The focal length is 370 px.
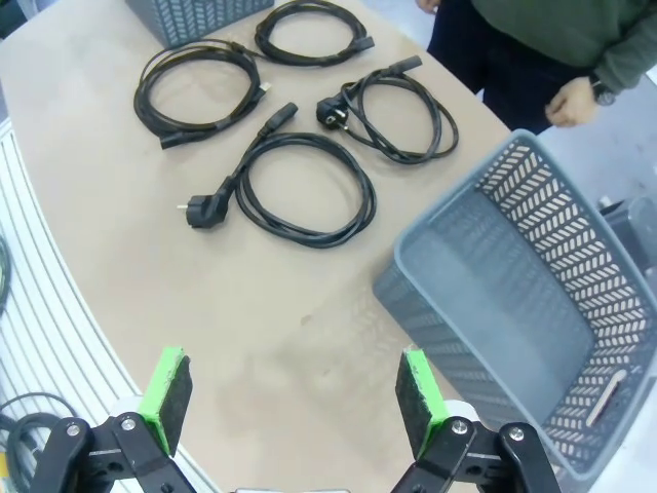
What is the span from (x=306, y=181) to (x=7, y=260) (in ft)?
1.354

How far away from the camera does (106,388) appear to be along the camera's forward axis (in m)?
0.341

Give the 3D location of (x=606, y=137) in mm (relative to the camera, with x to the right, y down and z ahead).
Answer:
(1630, -695, 1687)

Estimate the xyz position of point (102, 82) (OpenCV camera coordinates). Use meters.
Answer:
(-0.340, -0.260, 0.448)

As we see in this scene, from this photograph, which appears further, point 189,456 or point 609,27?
point 609,27

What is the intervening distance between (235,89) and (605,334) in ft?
1.966

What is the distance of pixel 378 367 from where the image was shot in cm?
38.2

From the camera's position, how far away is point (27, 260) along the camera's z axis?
367 millimetres

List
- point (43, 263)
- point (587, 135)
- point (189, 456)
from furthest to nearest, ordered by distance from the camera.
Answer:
point (587, 135) → point (43, 263) → point (189, 456)

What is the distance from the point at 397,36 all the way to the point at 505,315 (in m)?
0.450

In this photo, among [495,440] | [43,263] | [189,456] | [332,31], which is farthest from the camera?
[332,31]

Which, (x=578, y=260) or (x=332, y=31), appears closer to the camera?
(x=578, y=260)

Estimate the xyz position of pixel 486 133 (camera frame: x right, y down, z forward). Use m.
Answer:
(0.227, -0.176, 0.488)

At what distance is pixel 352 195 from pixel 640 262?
1370 mm

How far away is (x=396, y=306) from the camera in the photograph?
1.211ft

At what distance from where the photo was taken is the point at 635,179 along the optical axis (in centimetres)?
163.4

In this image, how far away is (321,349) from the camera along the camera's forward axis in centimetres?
38.2

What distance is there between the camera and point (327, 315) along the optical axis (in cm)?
39.2

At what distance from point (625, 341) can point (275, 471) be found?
0.444 meters

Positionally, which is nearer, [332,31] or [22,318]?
[22,318]

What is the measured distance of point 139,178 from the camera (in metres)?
0.413

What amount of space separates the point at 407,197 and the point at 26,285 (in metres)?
0.492

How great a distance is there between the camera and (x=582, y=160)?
1594mm
